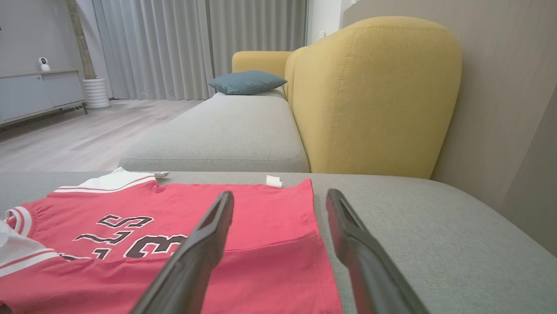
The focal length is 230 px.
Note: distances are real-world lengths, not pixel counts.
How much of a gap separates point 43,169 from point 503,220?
79.48 inches

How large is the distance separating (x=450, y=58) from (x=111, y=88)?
443.1 cm

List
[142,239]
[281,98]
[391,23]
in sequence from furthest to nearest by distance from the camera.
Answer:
[281,98] → [391,23] → [142,239]

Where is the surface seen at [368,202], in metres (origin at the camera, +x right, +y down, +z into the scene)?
(0.143, 0.072, 0.358)

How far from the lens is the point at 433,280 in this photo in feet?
0.737

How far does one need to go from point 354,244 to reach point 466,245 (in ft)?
0.981

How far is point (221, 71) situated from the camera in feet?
11.905

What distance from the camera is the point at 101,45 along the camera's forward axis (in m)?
3.382

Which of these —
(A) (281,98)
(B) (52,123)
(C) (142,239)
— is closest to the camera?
(C) (142,239)

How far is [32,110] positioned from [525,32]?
10.345ft

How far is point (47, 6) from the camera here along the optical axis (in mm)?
2558

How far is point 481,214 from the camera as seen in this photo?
35.4cm

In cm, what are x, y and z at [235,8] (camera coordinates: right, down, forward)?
(-59.4, -204.6, 335.0)

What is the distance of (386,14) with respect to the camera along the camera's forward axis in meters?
0.979

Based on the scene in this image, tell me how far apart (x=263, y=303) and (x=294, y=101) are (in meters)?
1.308

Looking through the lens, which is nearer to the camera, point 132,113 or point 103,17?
point 132,113

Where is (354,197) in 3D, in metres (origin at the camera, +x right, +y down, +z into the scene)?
(0.125, 0.066, 0.374)

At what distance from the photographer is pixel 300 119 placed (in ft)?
3.344

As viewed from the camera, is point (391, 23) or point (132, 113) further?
point (132, 113)

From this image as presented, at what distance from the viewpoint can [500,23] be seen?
0.457 m

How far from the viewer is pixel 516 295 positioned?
8.20 inches

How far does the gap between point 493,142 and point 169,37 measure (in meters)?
3.966

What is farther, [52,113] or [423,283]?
[52,113]
